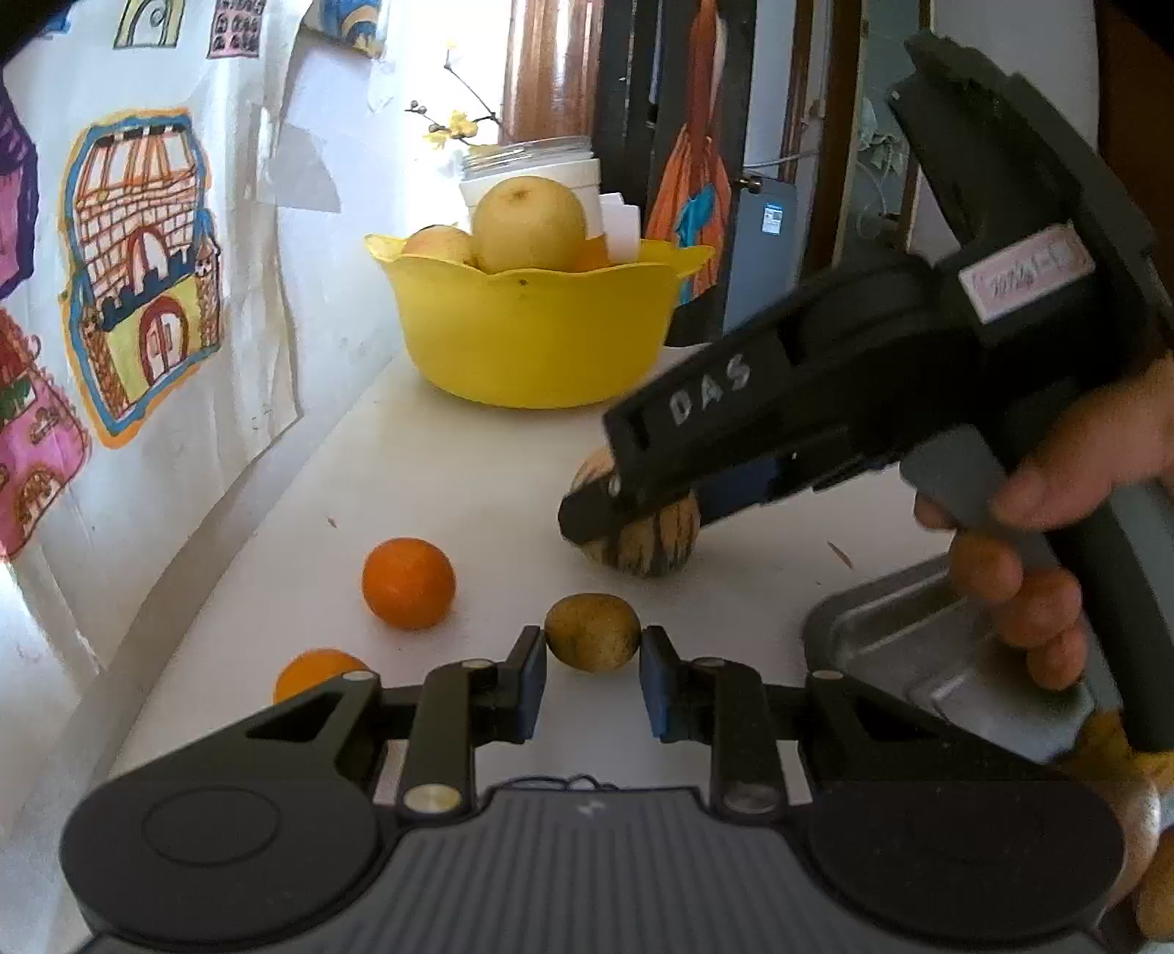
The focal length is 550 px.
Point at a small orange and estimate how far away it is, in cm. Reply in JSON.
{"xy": [409, 581], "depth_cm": 16.9}
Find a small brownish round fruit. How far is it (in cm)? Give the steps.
Location: (593, 630)
Endpoints: (592, 594), (592, 672)
Span in pixels = 672 - 594 = 78 px
Real span: about 2.0 cm
Depth = focal length * real span / span in pixels = 550 * 2.0 / 78 = 14.1 cm
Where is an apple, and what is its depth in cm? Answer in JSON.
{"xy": [527, 223], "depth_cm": 21.3}
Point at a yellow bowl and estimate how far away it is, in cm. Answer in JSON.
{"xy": [527, 336], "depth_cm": 26.3}
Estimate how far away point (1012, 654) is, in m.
0.180
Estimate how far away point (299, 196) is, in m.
0.212
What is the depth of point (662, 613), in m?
0.198
